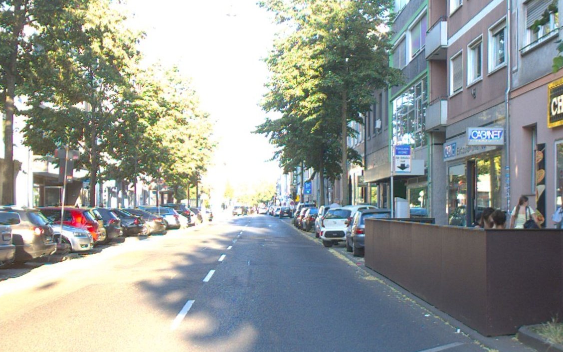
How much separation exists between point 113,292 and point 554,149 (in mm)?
11352

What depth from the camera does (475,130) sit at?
75.3ft

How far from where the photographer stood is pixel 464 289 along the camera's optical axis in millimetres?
11097

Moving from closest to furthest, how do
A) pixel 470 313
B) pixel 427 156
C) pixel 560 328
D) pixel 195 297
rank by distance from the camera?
pixel 560 328 < pixel 470 313 < pixel 195 297 < pixel 427 156

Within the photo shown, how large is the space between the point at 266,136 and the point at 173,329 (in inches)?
1501

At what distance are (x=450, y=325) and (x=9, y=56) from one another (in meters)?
18.3

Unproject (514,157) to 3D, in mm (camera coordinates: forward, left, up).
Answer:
(22430, -6487, 478)

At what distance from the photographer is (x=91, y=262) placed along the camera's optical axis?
22.5 metres

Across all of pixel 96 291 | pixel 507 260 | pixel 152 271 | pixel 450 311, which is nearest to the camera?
pixel 507 260

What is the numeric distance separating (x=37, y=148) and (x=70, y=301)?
82.1 ft

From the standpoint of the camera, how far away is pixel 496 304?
31.9 feet

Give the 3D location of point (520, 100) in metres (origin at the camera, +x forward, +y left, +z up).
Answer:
(21.89, -6.48, 1.94)

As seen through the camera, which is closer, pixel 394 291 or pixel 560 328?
pixel 560 328

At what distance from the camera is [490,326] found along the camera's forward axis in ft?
32.0

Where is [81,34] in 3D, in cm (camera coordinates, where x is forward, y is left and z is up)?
(2306, 570, 384)

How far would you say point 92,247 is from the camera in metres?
24.9

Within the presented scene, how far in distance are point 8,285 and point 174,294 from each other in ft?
14.7

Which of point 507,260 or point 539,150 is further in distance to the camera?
point 539,150

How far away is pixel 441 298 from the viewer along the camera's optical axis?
40.8 ft

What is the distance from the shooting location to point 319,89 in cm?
3367

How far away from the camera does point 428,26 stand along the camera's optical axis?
33468mm

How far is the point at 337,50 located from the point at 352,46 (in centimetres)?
447

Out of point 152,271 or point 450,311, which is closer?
point 450,311
